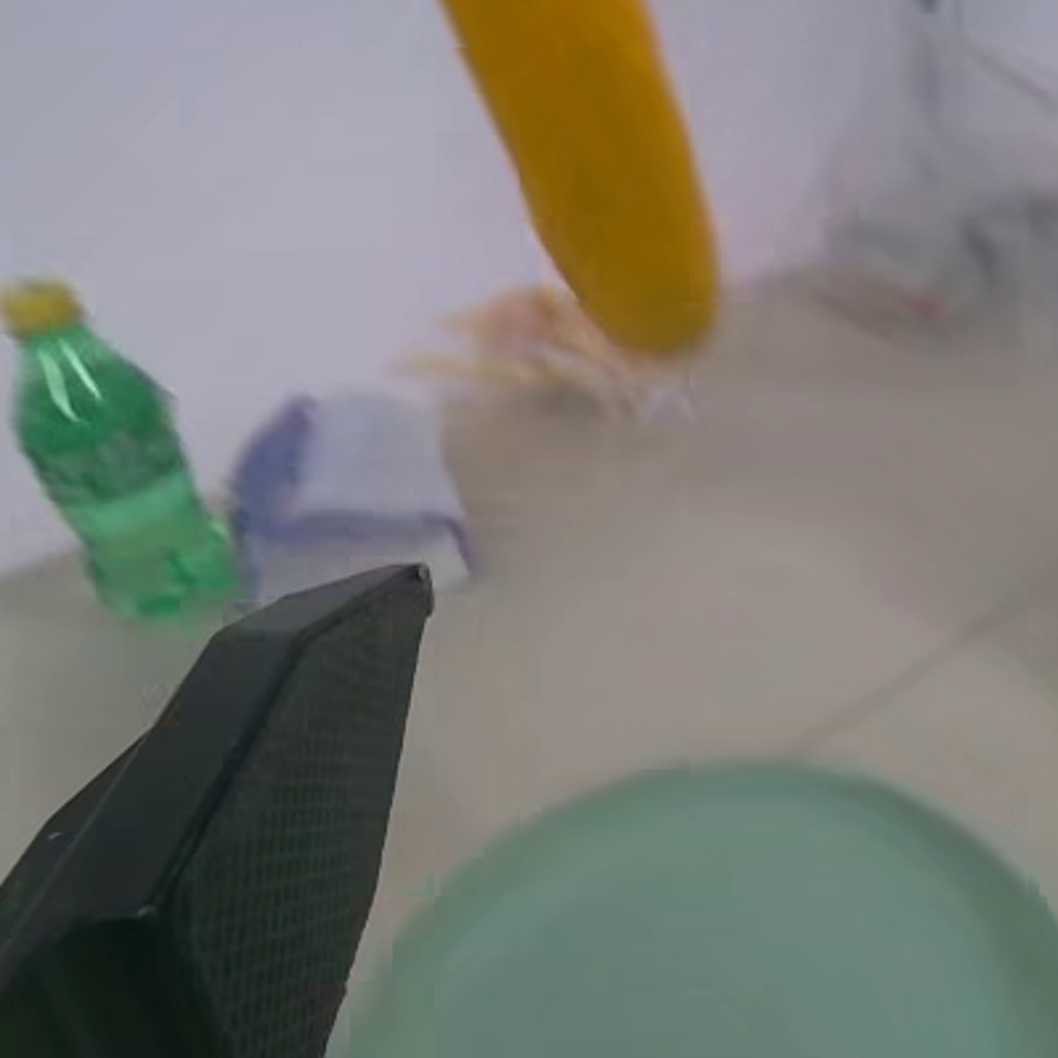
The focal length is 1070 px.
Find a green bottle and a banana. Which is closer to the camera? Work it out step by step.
Green bottle: pixel (107, 449), depth: about 49.0 cm
Banana: pixel (574, 107), depth: about 20.1 cm
Compare the depths: 20.1 < 49.0
Closer: banana
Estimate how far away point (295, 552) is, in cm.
48.6
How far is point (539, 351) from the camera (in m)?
0.619
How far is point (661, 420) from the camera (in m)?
0.626
